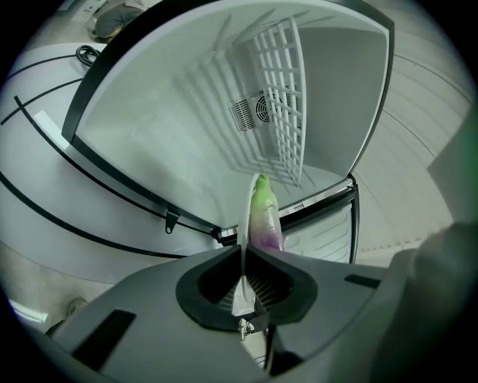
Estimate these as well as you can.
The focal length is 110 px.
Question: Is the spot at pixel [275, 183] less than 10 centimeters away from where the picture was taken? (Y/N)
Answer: N

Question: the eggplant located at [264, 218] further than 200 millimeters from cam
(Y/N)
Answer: N

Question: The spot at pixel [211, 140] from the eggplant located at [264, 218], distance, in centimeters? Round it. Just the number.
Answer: 30

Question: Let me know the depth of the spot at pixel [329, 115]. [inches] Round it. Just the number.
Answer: 8

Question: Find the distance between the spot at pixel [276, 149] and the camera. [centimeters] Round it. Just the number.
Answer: 40

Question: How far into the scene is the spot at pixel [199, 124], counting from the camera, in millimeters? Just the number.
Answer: 271

